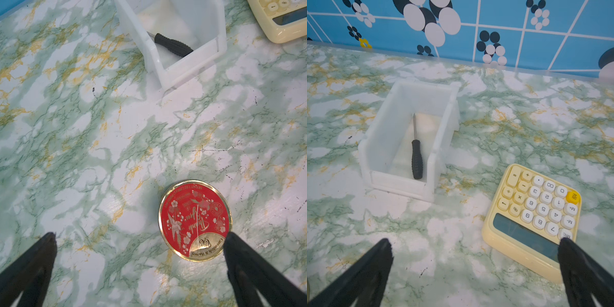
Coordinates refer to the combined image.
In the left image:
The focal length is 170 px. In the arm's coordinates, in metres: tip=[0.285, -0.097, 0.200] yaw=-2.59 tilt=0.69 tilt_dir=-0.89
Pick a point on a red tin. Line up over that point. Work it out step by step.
Red tin: at (194, 220)
Spot straight below the gripper: (149, 203)
Offset right in the picture ≈ 0.063 m
Offset up in the picture ≈ -0.018 m
Picture right, in the arm's axes = (cos(yaw), sin(yaw)) = (cos(-2.59), sin(-2.59)) = (-0.852, -0.524)
Picture up, in the arm's axes = (-sin(yaw), cos(yaw)) = (0.524, -0.852)
Move = offset right × picture right + offset up × picture up = 0.063 × (-0.852, -0.524) + (-0.018) × (0.524, -0.852) = (-0.063, -0.018) m
New position = tip + move = (0.285, -0.097) + (-0.063, -0.018) = (0.222, -0.115) m
Distance to move = √((-0.063)² + (-0.018)²) = 0.066 m
Lined up already (within 0.02 m)? 0.066 ≥ 0.02, so no
